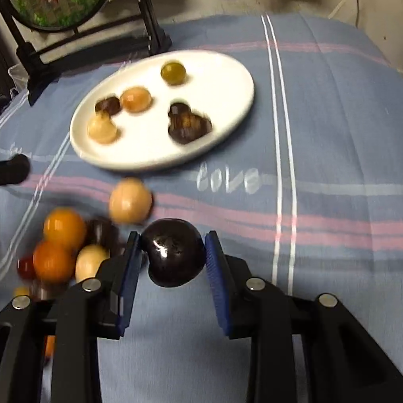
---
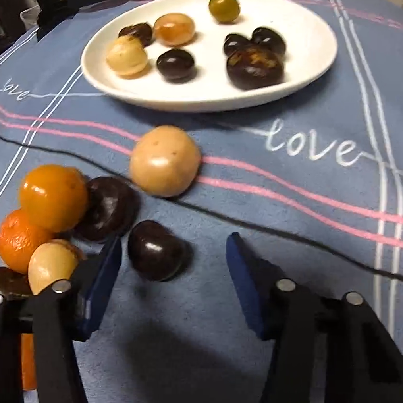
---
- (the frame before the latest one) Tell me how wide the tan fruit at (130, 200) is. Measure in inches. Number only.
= 1.7
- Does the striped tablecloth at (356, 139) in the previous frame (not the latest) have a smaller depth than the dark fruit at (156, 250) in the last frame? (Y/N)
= N
